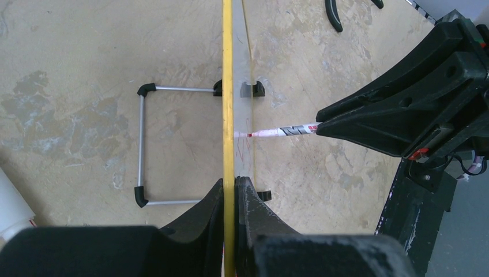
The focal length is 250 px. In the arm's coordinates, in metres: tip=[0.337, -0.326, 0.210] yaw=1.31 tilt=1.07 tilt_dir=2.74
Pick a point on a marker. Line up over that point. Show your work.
Marker: pixel (304, 129)
Going straight down, the gripper lands at: (206, 187)
Gap right in the picture ≈ 0.085 m
Gap up in the picture ≈ 0.056 m
Picture right, in the arm's axes = (cos(yaw), sin(yaw)) = (cos(1.31), sin(1.31)) = (0.258, 0.966)
Picture up, in the arm's axes = (-sin(yaw), cos(yaw)) = (-0.966, 0.258)
Move = gap right · picture right + gap up · picture up = 0.085 · (0.258, 0.966) + 0.056 · (-0.966, 0.258) = (-0.032, 0.097) m
Goal = tip + move = (0.337, -0.326) + (-0.032, 0.097) = (0.305, -0.229) m
Length of the move = √((-0.032)² + 0.097²) = 0.102 m
Lined up before the move (within 0.02 m)? 0.102 ≥ 0.02, so no
